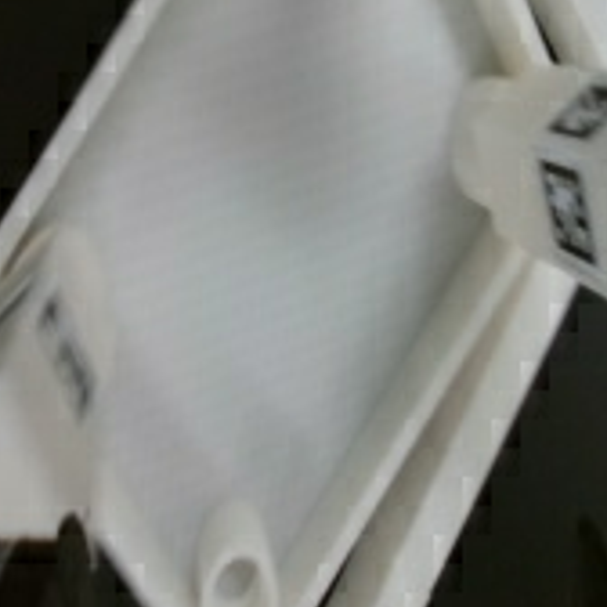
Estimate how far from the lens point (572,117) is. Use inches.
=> 7.8
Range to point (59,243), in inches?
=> 7.4
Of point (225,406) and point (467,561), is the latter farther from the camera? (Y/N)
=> Y
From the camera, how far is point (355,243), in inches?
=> 10.4
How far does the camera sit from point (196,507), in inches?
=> 10.4
